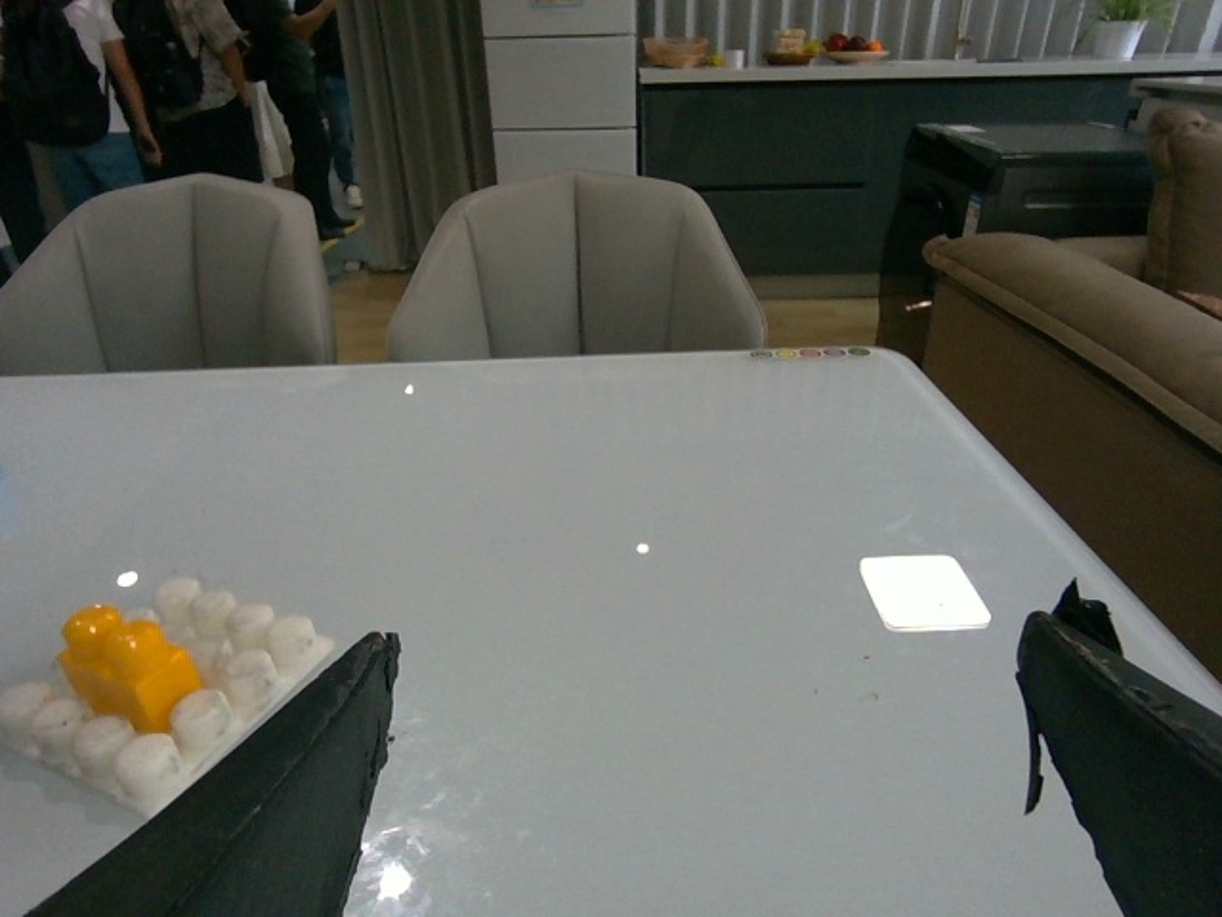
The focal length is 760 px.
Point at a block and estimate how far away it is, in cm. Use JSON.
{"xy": [128, 665], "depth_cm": 38.1}
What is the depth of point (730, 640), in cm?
47.4
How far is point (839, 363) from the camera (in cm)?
84.5
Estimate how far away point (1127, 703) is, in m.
0.079
